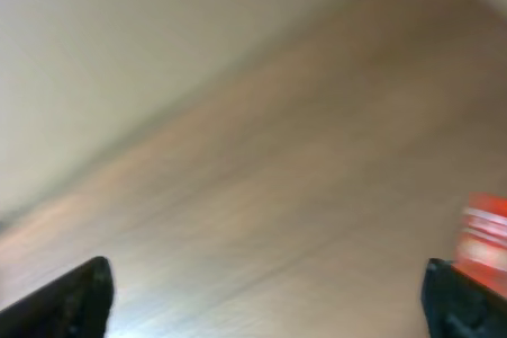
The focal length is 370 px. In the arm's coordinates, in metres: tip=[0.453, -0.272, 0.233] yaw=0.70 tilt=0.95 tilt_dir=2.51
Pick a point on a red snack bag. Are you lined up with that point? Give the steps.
Red snack bag: at (504, 224)
Spot straight below the gripper: (359, 313)
Offset right in the image: about 0.121 m
Offset up in the image: about 0.063 m
Image right, in the arm's axes = (cos(yaw), sin(yaw)) = (cos(0.70), sin(0.70)) = (0.765, 0.644)
Image up, in the arm's axes = (-sin(yaw), cos(yaw)) = (-0.644, 0.765)
Move = offset right * image right + offset up * image up = 0.121 * (0.765, 0.644) + 0.063 * (-0.644, 0.765) = (0.052, 0.126) m
New position = tip + move = (0.453, -0.272) + (0.052, 0.126) = (0.505, -0.146) m
Distance to move = sqrt(0.052^2 + 0.126^2) = 0.136 m
Lined up (within 0.02 m)? 0.136 >= 0.02, so no
